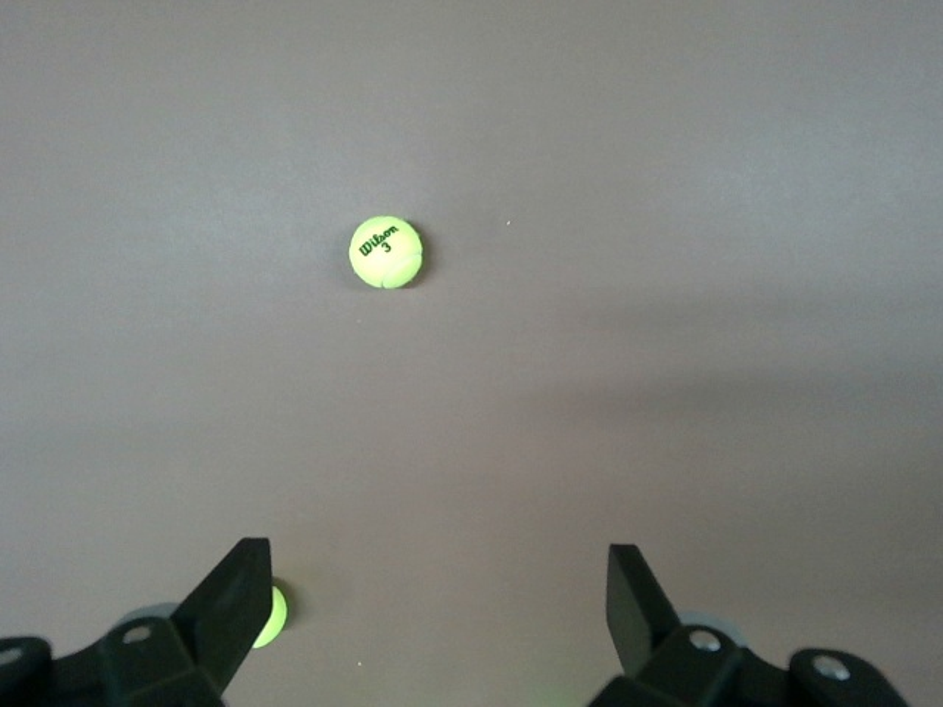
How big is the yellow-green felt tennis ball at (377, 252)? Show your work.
Actual size ≈ 6.7 cm
Edge pixels: (349, 252), (422, 252)
Size in pixels = 422 − 349 = 73 px
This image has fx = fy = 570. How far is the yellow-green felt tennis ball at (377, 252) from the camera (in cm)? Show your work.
Distance = focal length × actual size ÷ size in pixels = 570 × 6.7 ÷ 73 = 52.3 cm
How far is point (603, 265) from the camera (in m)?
0.579
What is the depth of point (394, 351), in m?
0.599
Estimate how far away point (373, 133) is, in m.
0.561
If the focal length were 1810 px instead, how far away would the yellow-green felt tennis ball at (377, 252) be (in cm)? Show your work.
Distance = focal length × actual size ÷ size in pixels = 1810 × 6.7 ÷ 73 = 166.1 cm
